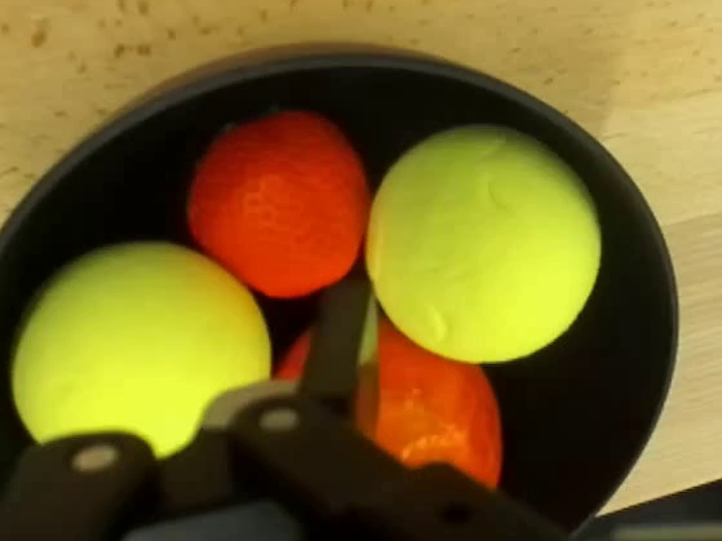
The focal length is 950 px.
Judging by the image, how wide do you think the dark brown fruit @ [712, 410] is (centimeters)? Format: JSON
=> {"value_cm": null}
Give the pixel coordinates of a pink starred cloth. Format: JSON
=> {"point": null}
